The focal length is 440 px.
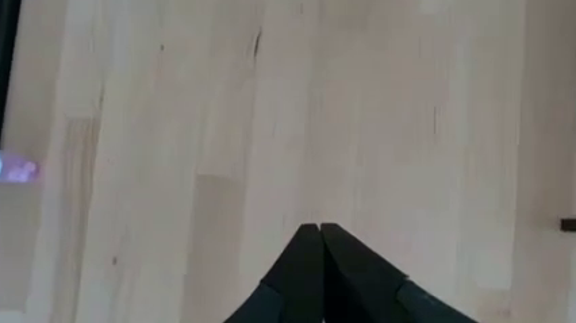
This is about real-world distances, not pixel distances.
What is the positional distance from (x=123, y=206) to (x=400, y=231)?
24.9cm

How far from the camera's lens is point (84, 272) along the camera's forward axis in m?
0.389

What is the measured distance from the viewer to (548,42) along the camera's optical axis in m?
0.394

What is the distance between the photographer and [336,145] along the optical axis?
392 millimetres

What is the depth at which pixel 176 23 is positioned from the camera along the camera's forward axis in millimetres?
411

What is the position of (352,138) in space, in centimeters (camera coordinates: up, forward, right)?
(2.0, 39.2, 5.7)

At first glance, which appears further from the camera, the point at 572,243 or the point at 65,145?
the point at 65,145

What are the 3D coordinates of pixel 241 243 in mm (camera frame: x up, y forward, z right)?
(-73, 386, -41)

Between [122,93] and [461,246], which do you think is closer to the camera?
[461,246]

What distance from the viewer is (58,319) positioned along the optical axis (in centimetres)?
38.6

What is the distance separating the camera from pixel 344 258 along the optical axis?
3.34 inches

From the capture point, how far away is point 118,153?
39.9 centimetres

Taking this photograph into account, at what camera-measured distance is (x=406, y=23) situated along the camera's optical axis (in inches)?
15.79

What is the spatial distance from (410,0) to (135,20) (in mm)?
257

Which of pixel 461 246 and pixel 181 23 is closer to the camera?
pixel 461 246

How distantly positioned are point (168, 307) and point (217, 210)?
0.315ft

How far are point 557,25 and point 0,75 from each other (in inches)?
20.45

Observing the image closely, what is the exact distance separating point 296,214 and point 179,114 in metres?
0.141

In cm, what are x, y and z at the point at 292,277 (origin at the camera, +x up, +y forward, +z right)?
(-2.0, 7.3, 0.1)

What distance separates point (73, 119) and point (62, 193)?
70 mm

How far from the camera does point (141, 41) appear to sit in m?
0.410
